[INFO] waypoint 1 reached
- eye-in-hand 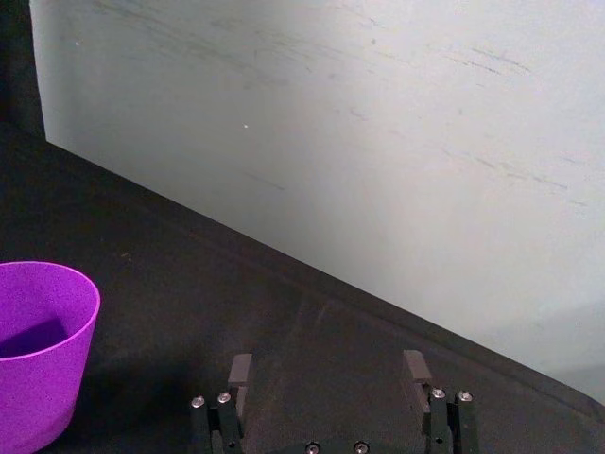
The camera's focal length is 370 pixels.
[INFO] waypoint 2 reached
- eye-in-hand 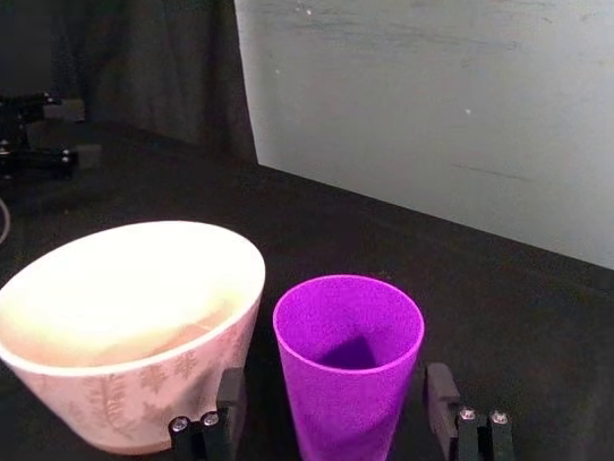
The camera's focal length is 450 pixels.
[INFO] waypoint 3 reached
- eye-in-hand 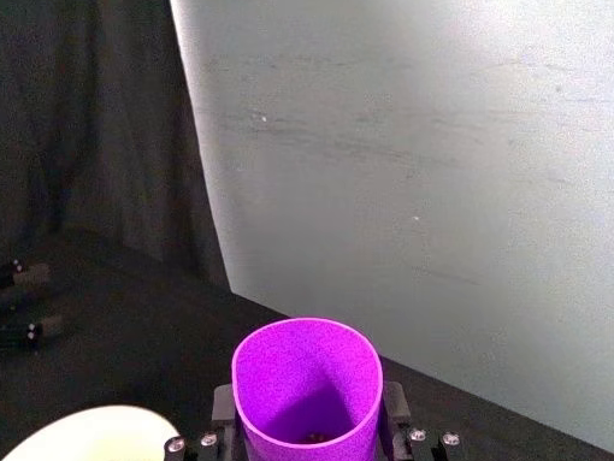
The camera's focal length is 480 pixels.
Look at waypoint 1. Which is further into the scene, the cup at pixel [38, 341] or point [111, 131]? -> Point [111, 131]
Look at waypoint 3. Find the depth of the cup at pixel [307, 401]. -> 6.9 inches
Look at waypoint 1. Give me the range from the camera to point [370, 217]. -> 27.4 inches
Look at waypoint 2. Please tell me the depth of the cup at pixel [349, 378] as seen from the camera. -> 6.3 inches
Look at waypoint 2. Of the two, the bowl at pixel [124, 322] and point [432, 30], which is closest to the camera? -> The bowl at pixel [124, 322]
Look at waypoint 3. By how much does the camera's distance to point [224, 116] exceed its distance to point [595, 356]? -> 11.2 inches
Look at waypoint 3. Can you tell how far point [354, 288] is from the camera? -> 35.9 inches
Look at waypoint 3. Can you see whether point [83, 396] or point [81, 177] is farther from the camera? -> Point [81, 177]
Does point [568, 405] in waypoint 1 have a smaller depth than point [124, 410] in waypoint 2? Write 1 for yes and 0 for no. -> 0
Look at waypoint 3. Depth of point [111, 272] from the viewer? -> 28.7 inches
